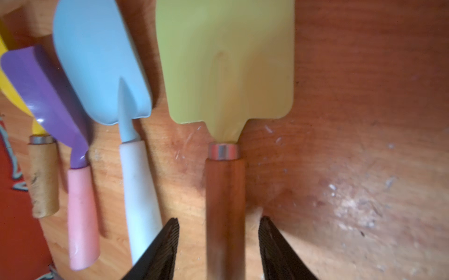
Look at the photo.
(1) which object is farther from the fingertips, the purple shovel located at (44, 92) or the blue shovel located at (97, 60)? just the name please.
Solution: The purple shovel.
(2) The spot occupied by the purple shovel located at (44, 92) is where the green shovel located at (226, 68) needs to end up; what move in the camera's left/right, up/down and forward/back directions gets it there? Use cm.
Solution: 14.9 cm left, then 0.1 cm down, then 4.3 cm forward.
